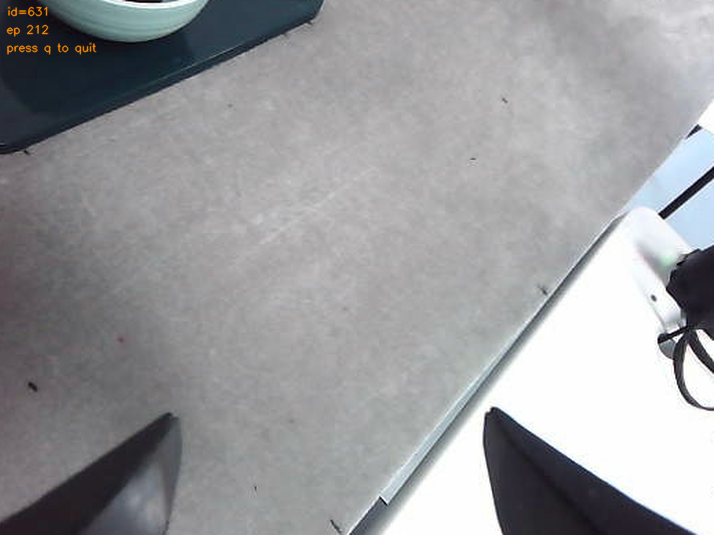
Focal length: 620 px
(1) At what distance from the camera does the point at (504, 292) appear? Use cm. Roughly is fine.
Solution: I'd say 42 cm.
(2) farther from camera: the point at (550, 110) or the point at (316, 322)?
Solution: The point at (550, 110) is farther.
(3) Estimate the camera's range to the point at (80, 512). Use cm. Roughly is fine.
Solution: Around 8 cm.
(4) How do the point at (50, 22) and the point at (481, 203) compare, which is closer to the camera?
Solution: The nearer one is the point at (50, 22).
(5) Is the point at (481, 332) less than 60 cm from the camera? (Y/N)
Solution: Y
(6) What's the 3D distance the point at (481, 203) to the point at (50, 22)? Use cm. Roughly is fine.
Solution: About 29 cm.
